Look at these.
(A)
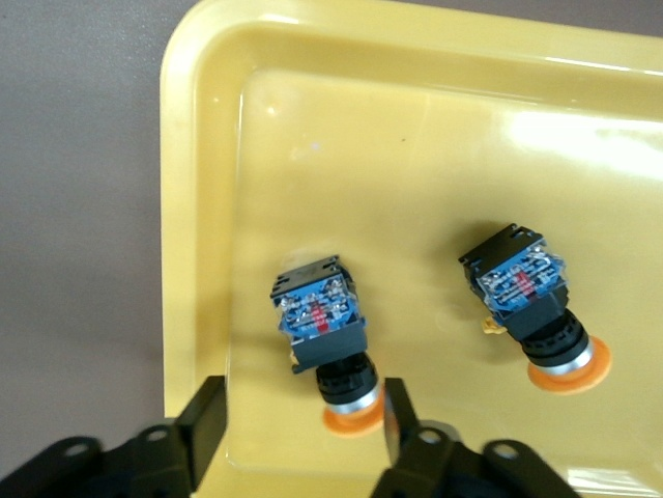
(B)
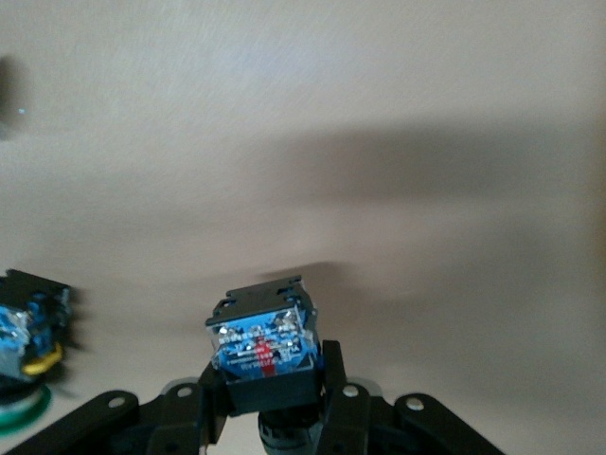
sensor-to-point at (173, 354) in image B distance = 20 centimeters
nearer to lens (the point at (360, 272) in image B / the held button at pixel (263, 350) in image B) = the held button at pixel (263, 350) in image B
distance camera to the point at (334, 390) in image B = 12 centimeters
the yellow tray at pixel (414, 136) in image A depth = 18 centimeters
